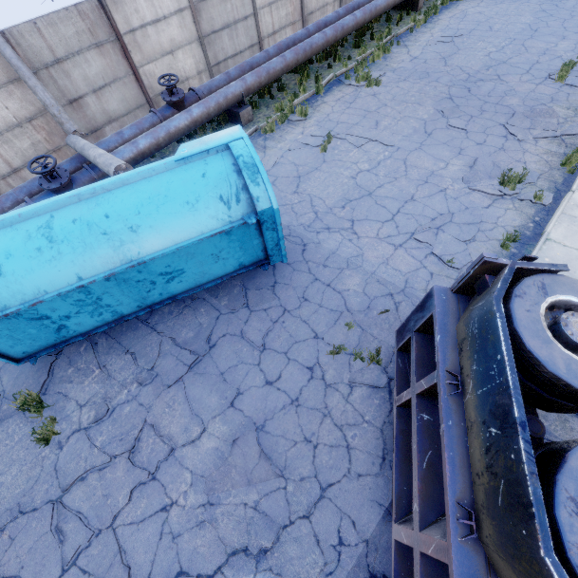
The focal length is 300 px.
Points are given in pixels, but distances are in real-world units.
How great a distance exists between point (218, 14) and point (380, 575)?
16.3m

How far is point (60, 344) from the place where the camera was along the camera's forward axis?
5.87 meters

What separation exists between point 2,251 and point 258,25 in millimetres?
13470

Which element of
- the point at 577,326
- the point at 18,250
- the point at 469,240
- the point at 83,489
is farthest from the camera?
the point at 469,240

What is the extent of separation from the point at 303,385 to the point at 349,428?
1.05m

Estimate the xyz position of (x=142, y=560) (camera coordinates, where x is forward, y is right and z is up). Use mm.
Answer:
(4410, -2108, -3921)

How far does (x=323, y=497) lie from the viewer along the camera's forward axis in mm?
4555

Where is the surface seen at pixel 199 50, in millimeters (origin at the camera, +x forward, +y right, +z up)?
(11453, -3353, 8970)

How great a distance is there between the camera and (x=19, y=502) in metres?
5.02

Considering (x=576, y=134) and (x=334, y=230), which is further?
(x=576, y=134)

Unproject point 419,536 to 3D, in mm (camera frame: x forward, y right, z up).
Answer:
(2917, 1263, -2385)

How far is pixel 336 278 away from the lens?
6764 millimetres

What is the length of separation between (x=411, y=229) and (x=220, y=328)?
503 cm

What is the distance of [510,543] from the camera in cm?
212

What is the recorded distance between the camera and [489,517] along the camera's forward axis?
237cm

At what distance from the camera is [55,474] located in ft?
17.1

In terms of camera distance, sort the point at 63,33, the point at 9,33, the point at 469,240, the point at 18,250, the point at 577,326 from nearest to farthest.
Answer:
the point at 577,326 < the point at 18,250 < the point at 469,240 < the point at 9,33 < the point at 63,33

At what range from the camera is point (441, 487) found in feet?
10.4

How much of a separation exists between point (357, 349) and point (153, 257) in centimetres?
398

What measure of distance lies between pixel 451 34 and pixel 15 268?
58.5 feet

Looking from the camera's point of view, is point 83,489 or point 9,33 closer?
point 83,489

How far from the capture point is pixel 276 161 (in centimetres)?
954
